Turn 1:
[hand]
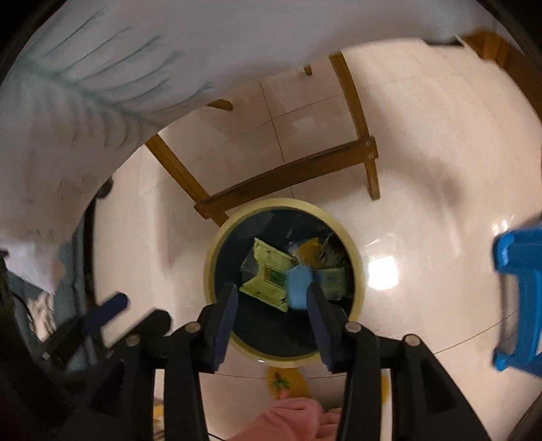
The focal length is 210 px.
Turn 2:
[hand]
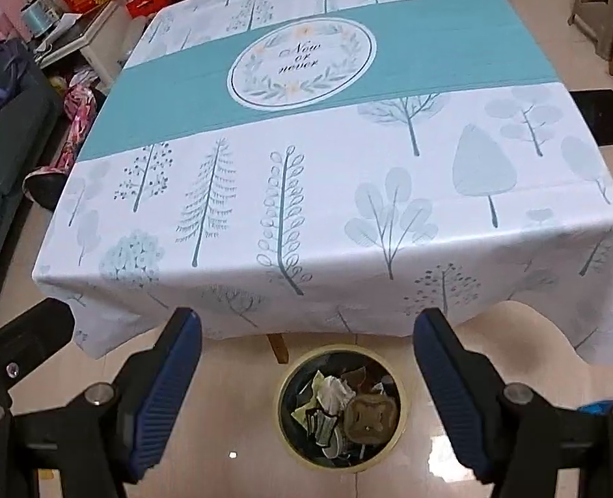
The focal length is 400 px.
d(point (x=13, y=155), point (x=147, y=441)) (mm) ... 1888
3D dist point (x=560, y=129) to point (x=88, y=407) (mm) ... 416
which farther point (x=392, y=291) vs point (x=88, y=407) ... point (x=392, y=291)
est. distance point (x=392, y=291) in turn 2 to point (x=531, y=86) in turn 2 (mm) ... 269
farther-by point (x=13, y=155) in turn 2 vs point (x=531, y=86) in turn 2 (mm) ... 1041
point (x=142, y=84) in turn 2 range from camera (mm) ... 574
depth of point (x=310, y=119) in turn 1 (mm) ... 569
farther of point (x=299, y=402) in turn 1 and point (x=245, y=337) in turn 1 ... point (x=299, y=402) in turn 1
